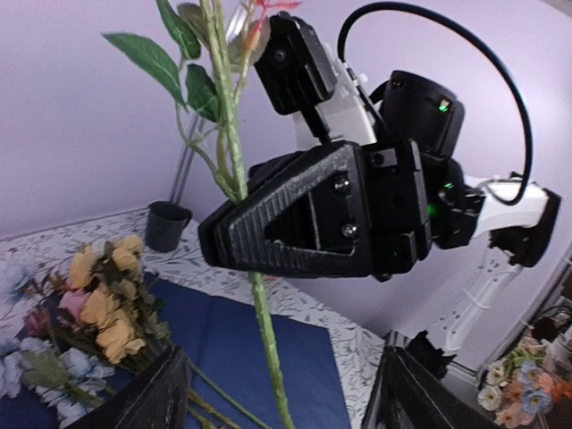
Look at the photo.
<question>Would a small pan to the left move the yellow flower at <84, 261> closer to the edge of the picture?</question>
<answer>no</answer>
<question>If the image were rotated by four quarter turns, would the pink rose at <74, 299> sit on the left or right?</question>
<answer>left</answer>
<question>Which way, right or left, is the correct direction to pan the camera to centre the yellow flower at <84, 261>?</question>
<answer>left</answer>
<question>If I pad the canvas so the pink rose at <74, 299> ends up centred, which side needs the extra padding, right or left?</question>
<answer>left</answer>
